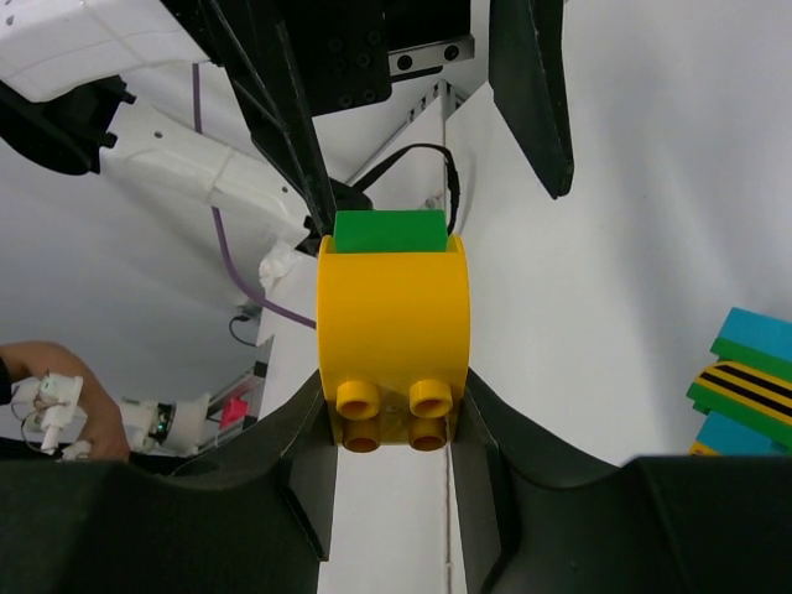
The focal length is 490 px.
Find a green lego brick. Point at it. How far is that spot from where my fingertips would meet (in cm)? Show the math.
Where the fingertips would meet: at (395, 373), depth ≈ 14.9 cm
Green lego brick: at (364, 232), depth ≈ 12.1 cm
Ahead = object depth - fingertip depth = 12.1 - 14.9 = -2.8 cm
Right of the fingertips ≈ -0.7 cm
Down from the fingertips ≈ -3.9 cm
Total distance = sqrt(ahead^2 + right^2 + down^2) = sqrt((-2.8)^2 + (-0.7)^2 + (-3.9)^2) = 4.9 cm
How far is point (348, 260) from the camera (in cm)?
10.7
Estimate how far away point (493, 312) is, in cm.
48.0
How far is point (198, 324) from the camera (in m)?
1.454
